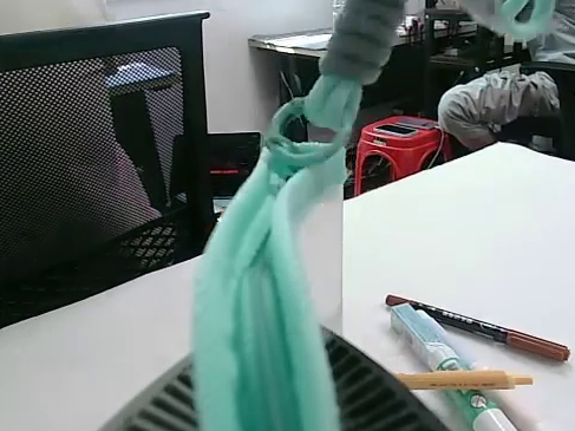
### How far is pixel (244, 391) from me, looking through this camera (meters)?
Somewhere near 0.100m.

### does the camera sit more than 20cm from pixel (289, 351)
No

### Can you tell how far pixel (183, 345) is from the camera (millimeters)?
411mm from the camera.

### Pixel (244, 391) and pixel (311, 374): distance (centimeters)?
Approximately 1.3cm.

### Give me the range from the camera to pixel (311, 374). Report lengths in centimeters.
Around 9.9cm.

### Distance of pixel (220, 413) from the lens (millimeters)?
I'd estimate 95mm.

